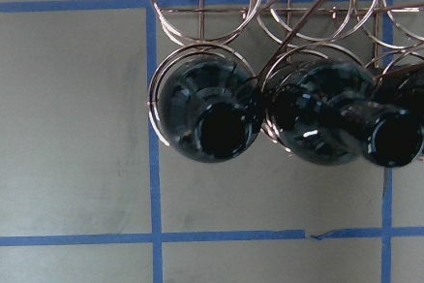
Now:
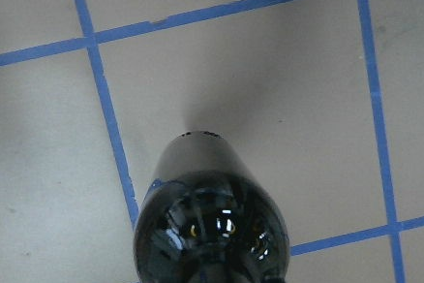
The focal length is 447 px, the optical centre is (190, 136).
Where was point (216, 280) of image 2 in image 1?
out of view
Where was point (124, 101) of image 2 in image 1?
out of view
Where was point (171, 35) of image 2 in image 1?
out of view
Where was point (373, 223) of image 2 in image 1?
out of view
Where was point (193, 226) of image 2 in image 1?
out of view
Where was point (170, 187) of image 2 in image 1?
out of view
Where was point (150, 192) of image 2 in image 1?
out of view
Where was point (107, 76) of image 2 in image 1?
out of view
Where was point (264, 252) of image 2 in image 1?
out of view
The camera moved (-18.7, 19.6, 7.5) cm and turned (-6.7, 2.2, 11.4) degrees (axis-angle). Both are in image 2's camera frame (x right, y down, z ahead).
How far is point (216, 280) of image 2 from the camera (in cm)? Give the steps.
In image 1: out of view, so can't triangulate
Depth by eye ≈ 15.0 cm
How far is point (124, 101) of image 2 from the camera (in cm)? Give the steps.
In image 1: out of view, so can't triangulate
Depth by eye ≈ 40.5 cm
